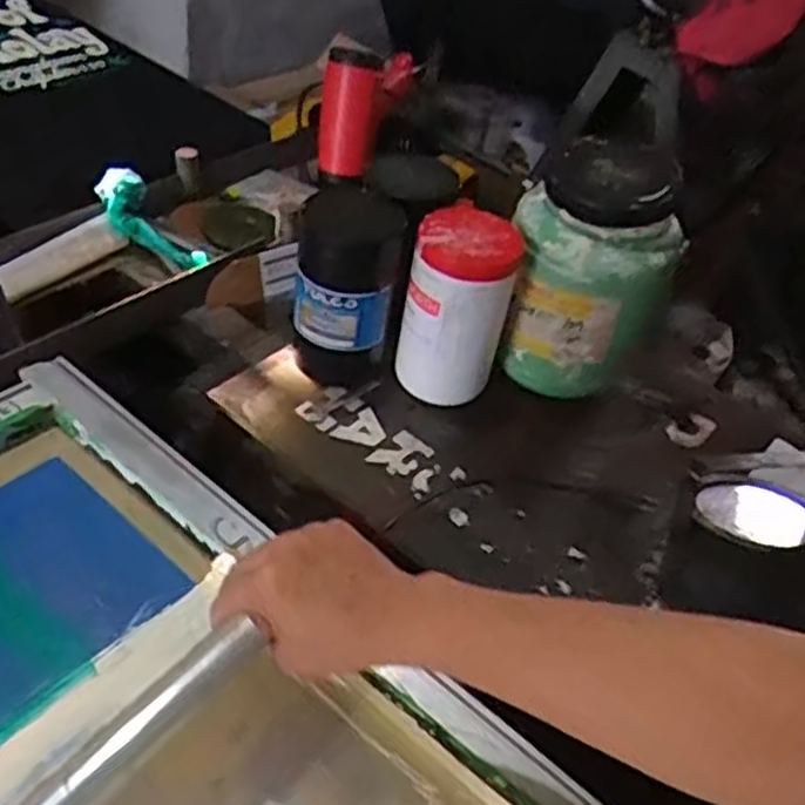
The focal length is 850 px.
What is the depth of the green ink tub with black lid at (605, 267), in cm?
80.3
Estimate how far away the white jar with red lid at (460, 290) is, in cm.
79.2
